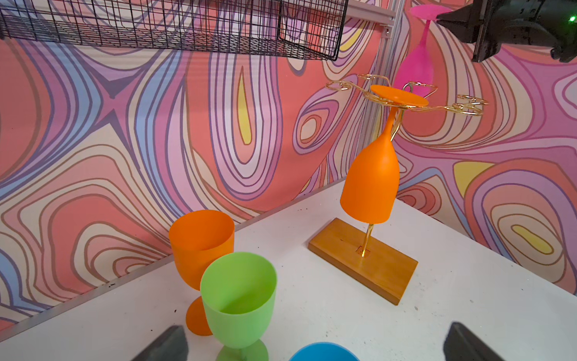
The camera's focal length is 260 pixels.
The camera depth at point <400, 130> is 31.4 inches.
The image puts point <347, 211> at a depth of 15.3 inches.
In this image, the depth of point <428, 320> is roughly 17.4 inches.
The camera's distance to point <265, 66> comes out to 22.2 inches.
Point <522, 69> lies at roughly 21.2 inches from the camera.
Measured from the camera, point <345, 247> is 22.0 inches away.
